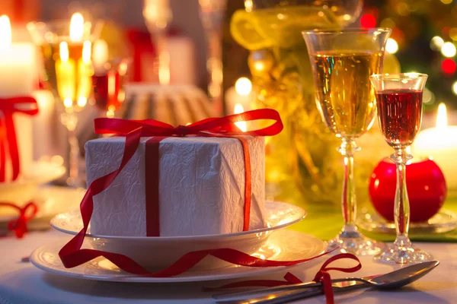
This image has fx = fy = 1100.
| the white plate seen at column 110, row 273 major axis length | 0.25 m |
| max dimension of the glass of red wine seen at column 401, row 138 | 0.16 m |
| the white plate seen at column 110, row 273 → the glass of red wine seen at column 401, row 138 length | 0.27 m |
| the white plate seen at column 110, row 273 depth estimate | 0.90 m |
